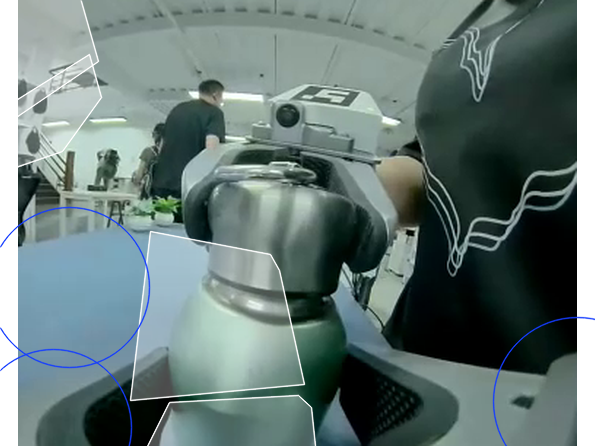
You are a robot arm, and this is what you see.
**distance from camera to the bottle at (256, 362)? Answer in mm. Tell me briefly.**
I'd say 69 mm.

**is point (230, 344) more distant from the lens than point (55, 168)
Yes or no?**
no

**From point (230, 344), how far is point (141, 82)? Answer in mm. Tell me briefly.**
About 4838 mm.

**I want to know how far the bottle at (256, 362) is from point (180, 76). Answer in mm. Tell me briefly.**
Approximately 4315 mm.

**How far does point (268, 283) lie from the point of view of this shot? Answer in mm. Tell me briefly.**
76 mm or so.

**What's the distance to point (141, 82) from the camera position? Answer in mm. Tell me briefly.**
I'd say 3044 mm.

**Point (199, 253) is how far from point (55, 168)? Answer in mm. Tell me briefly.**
Around 6536 mm.

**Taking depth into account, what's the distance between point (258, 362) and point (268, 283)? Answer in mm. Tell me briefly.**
Roughly 29 mm.

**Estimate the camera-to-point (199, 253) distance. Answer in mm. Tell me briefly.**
Approximately 439 mm.

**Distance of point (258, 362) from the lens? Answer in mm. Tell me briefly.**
The depth is 69 mm.

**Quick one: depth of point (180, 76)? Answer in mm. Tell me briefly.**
Its depth is about 3016 mm.

